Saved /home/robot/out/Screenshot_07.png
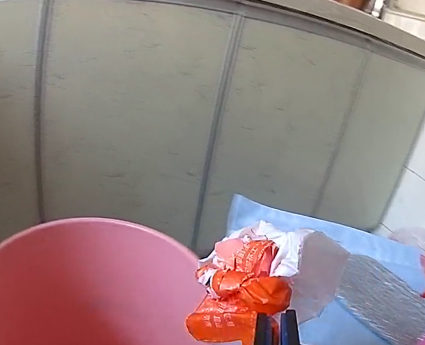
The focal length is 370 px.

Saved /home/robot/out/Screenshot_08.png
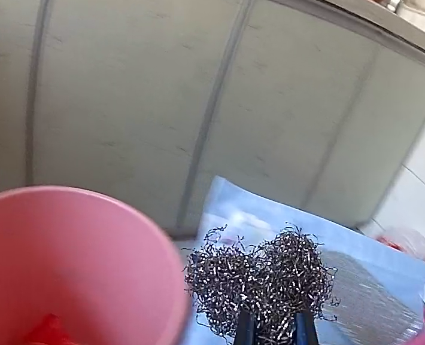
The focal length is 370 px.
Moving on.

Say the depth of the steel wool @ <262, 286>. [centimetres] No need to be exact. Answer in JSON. {"estimate_cm": 14}
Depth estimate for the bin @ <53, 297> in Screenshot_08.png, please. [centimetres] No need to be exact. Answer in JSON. {"estimate_cm": 39}
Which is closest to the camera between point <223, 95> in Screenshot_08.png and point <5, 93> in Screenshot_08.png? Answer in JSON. {"estimate": "point <5, 93> in Screenshot_08.png"}
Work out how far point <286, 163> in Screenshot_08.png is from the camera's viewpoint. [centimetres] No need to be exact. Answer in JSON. {"estimate_cm": 101}
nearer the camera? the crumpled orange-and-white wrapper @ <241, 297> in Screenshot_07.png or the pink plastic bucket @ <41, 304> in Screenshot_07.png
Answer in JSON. {"estimate": "crumpled orange-and-white wrapper"}
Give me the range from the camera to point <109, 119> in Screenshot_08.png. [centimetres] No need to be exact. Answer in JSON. {"estimate_cm": 77}
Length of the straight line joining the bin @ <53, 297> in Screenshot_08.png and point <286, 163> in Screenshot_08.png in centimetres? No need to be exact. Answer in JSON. {"estimate_cm": 76}
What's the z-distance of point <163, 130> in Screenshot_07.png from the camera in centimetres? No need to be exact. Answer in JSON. {"estimate_cm": 81}
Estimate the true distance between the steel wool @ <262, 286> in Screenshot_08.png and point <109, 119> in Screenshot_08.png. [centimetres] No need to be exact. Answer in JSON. {"estimate_cm": 69}
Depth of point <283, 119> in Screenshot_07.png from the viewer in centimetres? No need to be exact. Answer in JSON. {"estimate_cm": 92}
